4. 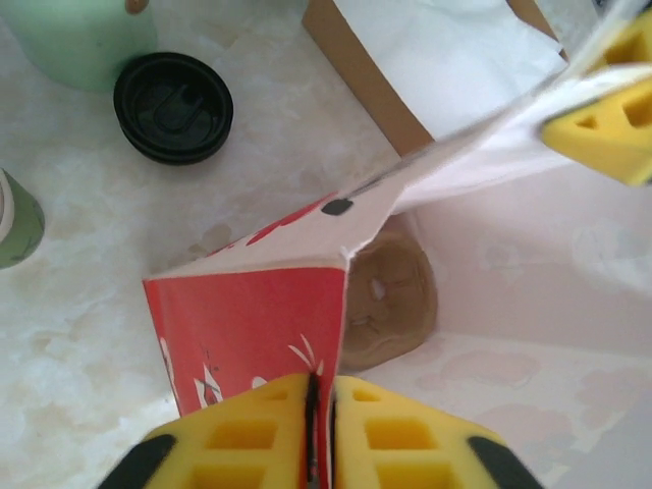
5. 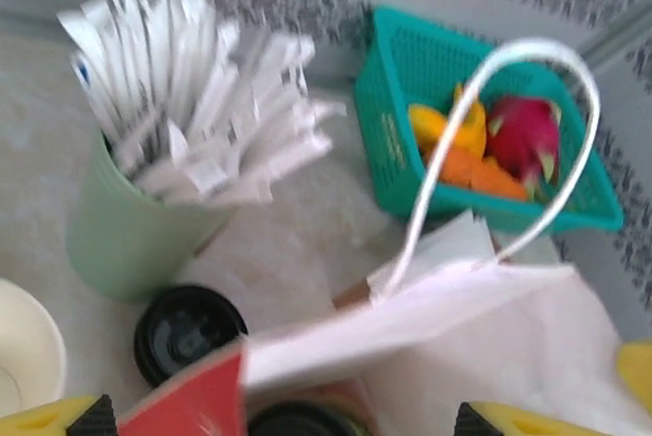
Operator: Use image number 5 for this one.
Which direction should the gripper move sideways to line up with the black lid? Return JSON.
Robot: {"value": "left"}
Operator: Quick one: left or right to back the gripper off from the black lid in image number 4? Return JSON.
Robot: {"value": "right"}
